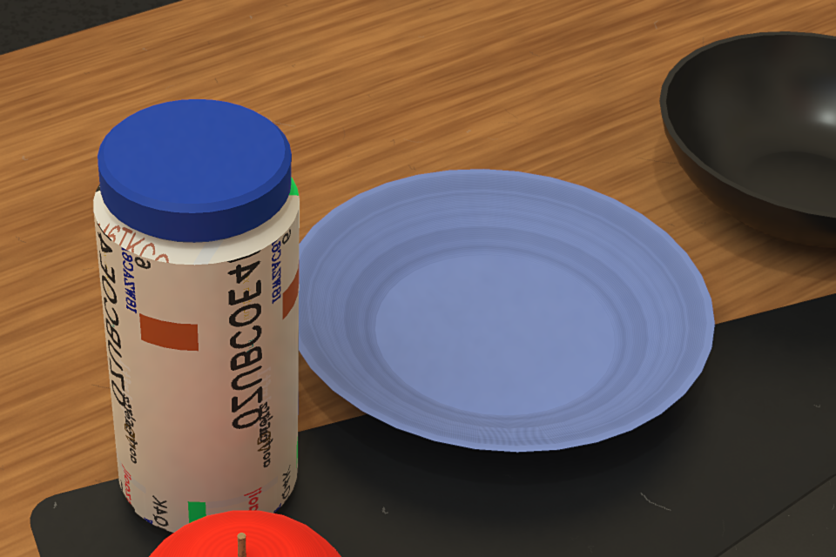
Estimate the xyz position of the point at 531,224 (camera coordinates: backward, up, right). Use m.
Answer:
(-0.724, 0.024, 0.050)

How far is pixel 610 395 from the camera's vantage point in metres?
0.647

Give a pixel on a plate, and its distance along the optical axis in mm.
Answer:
[501, 310], 691 mm

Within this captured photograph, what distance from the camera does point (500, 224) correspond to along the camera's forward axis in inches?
28.54

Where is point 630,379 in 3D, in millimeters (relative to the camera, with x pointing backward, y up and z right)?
(-654, -40, 85)

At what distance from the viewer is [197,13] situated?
870 millimetres

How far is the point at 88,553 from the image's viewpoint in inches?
22.96

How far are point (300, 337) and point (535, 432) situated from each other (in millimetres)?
99

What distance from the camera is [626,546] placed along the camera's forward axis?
0.599 meters

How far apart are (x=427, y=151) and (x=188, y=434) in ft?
0.888

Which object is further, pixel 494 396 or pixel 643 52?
pixel 643 52

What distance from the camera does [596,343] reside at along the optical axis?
0.678 m

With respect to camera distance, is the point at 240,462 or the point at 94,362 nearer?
the point at 240,462

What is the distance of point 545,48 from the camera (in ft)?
2.825

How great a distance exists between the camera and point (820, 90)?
804 mm

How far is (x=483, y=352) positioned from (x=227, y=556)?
0.662 feet

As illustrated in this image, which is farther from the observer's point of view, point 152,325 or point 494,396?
point 494,396

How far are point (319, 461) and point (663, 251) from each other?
18.1 centimetres
